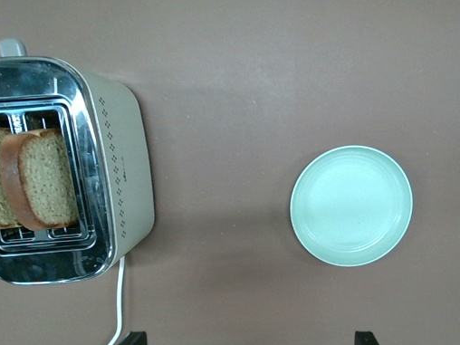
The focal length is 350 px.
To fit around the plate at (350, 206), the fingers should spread 197 millimeters.
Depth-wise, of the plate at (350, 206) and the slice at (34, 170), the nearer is the slice.
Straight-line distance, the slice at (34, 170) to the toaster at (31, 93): 82 millimeters.
